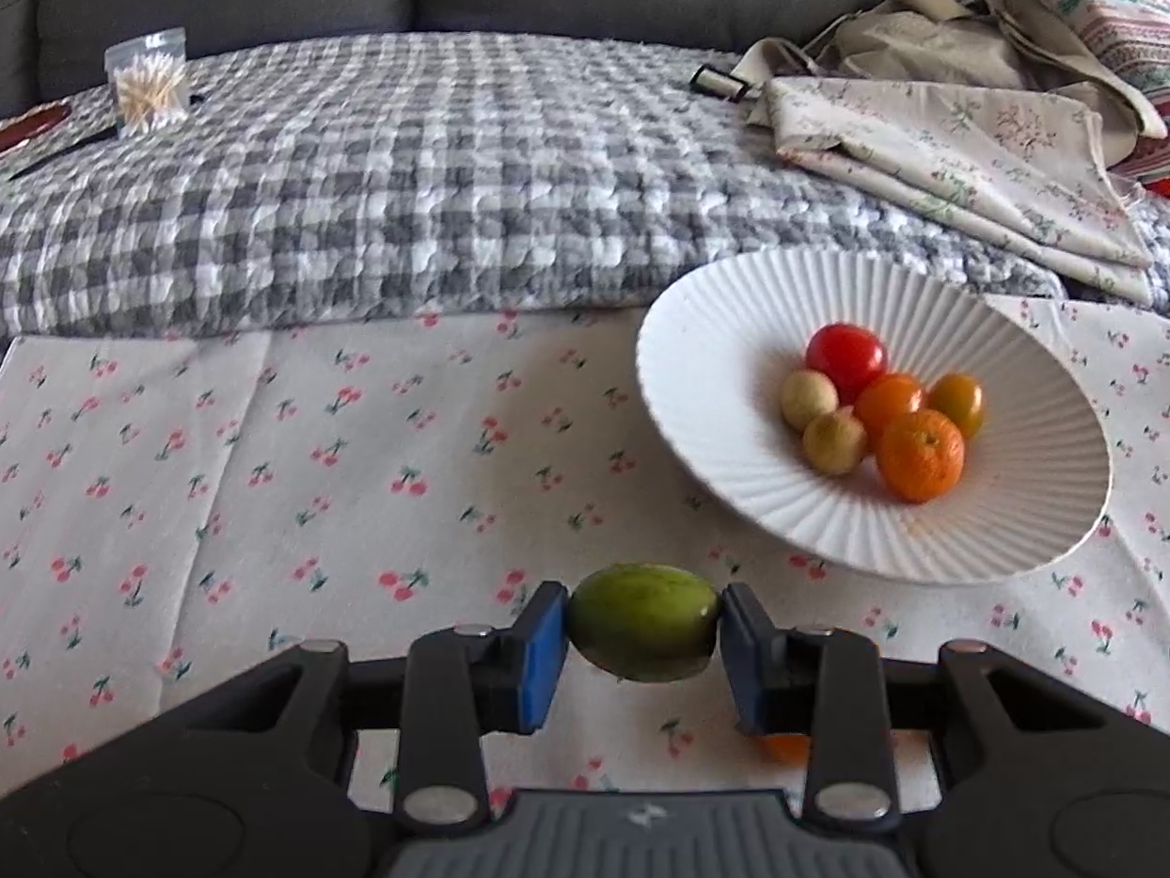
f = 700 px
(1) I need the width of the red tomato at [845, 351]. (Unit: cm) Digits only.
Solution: 3.4
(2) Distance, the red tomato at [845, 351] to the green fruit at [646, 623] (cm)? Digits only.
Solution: 21.3
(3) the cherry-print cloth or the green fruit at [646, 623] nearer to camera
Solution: green fruit
